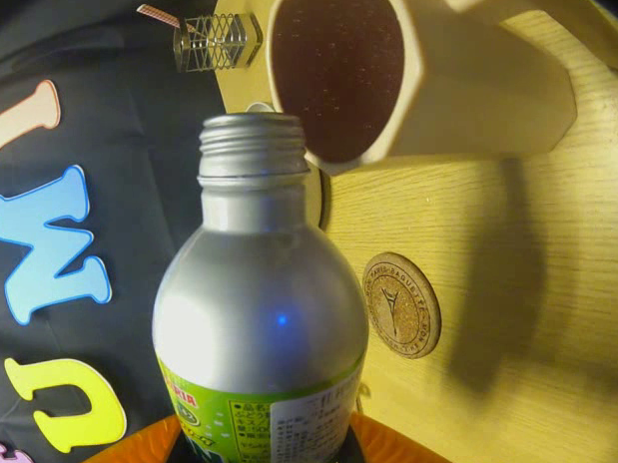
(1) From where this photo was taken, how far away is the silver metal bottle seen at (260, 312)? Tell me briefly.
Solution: Estimated at 72mm.
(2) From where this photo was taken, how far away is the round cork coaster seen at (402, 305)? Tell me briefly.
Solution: Estimated at 241mm.
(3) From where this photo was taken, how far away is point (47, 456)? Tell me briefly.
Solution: Estimated at 439mm.
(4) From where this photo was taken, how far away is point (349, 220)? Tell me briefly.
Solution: Estimated at 288mm.
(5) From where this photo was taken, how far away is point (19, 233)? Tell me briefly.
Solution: Estimated at 509mm.
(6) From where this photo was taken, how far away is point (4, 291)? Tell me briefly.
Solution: Estimated at 482mm.
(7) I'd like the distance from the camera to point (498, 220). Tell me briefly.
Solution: Looks like 156mm.
